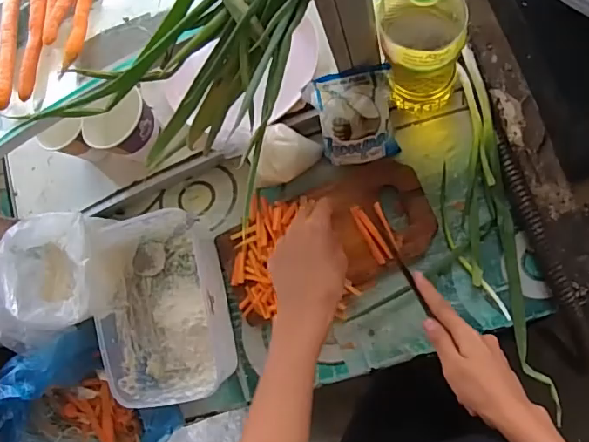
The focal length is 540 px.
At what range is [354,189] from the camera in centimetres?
58.1

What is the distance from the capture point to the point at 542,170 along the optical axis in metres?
0.552

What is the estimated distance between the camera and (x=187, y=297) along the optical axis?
0.620m

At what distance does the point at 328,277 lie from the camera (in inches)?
18.13

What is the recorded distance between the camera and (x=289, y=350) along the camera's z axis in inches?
16.62

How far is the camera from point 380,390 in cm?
76.6

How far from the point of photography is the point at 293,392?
0.402 m

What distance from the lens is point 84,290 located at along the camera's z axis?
0.525 meters

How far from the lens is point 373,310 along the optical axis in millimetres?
573
